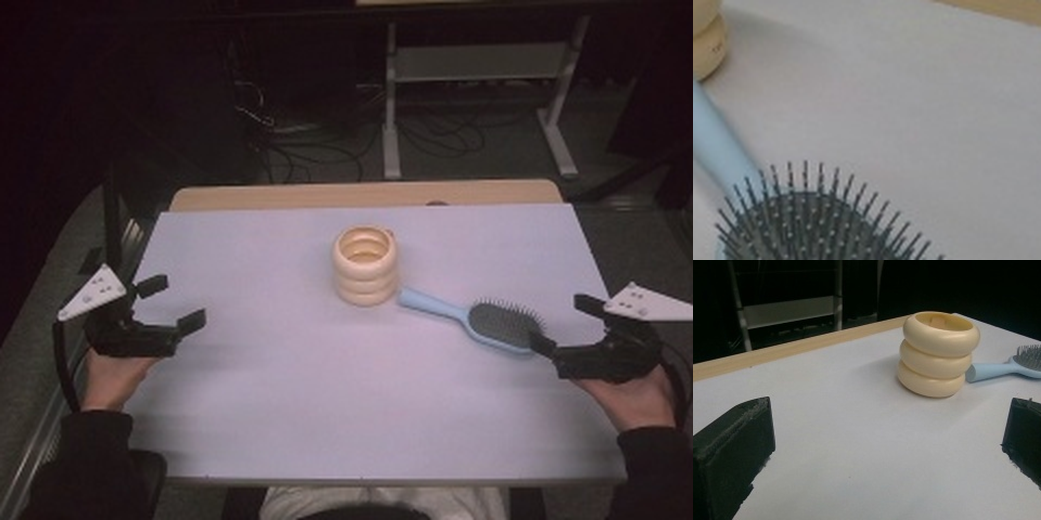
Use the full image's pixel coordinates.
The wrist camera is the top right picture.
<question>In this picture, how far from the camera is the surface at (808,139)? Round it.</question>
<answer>30 cm.</answer>
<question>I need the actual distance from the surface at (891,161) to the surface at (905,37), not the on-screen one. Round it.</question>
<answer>14 cm.</answer>
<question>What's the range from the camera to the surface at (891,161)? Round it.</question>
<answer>28 cm.</answer>
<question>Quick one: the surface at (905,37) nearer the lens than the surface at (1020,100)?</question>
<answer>Nope.</answer>
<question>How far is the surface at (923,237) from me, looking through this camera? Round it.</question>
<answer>24 cm.</answer>
